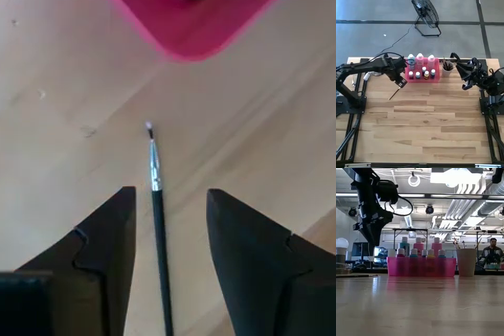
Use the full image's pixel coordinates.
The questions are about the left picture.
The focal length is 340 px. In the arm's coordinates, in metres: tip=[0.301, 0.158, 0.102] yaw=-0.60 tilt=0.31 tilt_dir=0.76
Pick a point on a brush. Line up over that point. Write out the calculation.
Brush: at (157, 211)
Spot straight below the gripper: (148, 176)
Error right in the image ~ 0.006 m
Error up in the image ~ -0.021 m
Image right, in the arm's axes = (cos(yaw), sin(yaw)) = (cos(-0.60), sin(-0.60)) = (0.825, -0.565)
Image up, in the arm's axes = (-sin(yaw), cos(yaw)) = (0.565, 0.825)
Move = error right * image right + error up * image up = 0.006 * (0.825, -0.565) + (-0.021) * (0.565, 0.825) = (-0.007, -0.021) m
New position = tip + move = (0.301, 0.158) + (-0.007, -0.021) = (0.294, 0.137) m
Distance to move = sqrt((-0.007)**2 + (-0.021)**2) = 0.022 m
Lined up before moving (within 0.02 m)? 0.022 >= 0.02, so no
